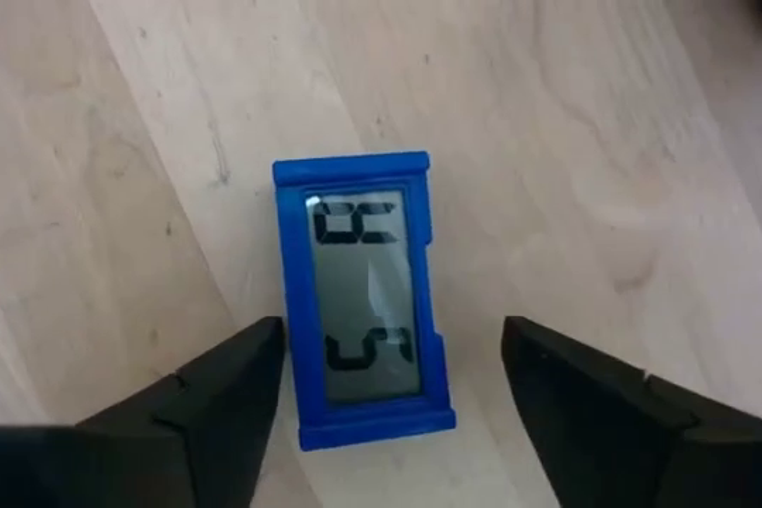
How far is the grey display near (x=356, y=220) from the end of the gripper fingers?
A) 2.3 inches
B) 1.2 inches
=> B) 1.2 inches
